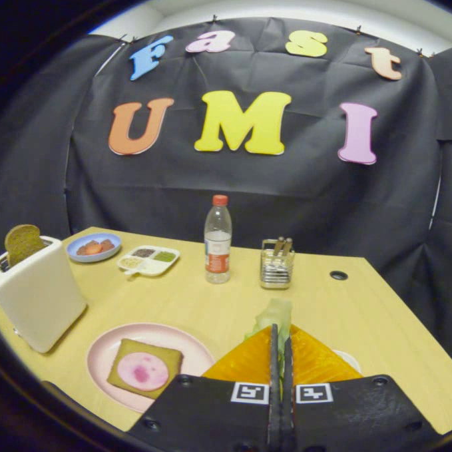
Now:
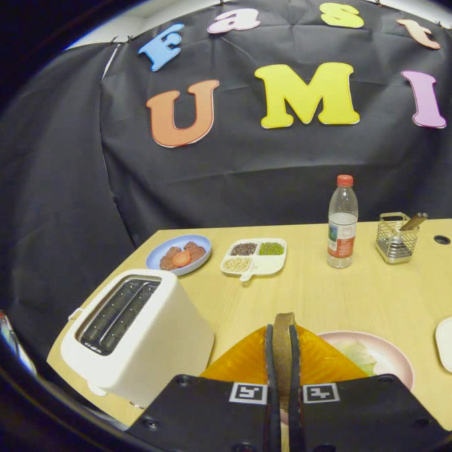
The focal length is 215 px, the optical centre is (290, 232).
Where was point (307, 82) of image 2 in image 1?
[244, 110]
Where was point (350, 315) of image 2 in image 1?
[196, 323]
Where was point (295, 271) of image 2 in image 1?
[174, 278]
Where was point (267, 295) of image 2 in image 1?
[141, 290]
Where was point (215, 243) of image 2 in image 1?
[126, 244]
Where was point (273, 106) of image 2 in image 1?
[208, 131]
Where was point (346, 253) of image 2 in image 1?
[218, 269]
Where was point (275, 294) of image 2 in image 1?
[147, 291]
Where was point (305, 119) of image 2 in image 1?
[233, 146]
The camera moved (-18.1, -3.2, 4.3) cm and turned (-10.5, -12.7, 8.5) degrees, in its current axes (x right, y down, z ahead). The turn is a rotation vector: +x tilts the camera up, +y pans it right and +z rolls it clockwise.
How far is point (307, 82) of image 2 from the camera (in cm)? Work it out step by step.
Match in image 1: (244, 110)
Lens distortion: too large to triangulate
Depth by eye: about 59.6 cm
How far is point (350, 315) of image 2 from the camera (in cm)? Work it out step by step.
Match in image 1: (196, 323)
Lens distortion: too large to triangulate
Depth by eye: about 36.1 cm
